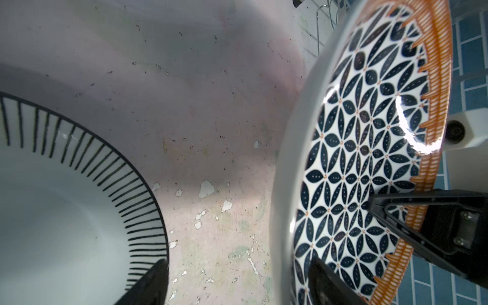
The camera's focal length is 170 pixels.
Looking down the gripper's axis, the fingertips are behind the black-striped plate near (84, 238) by three centimetres.
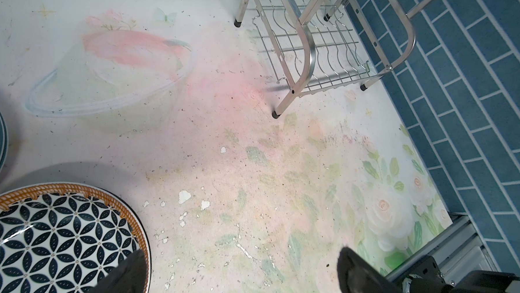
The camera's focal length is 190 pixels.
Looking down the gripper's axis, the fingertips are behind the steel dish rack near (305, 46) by twenty-six centimetres.
